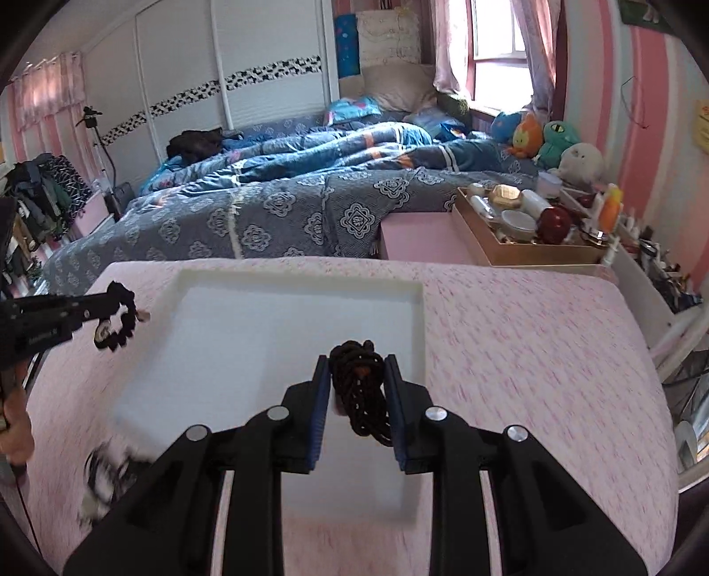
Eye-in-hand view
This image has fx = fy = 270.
> Estimate the camera's range to the spot at pixel column 364, row 398.
10.8 cm
> What depth does the camera see the spot at pixel column 265, row 227 at?
64.9 cm
> i need the depth for the spot at pixel column 190, row 90
171.5 cm
> Assess if the spot at pixel column 482, row 221 is at a larger distance from the camera than the spot at pixel column 221, row 417.
yes
> How do the spot at pixel column 338, row 525 and the spot at pixel column 215, row 313 compare, which is closer to the camera?
the spot at pixel column 338, row 525
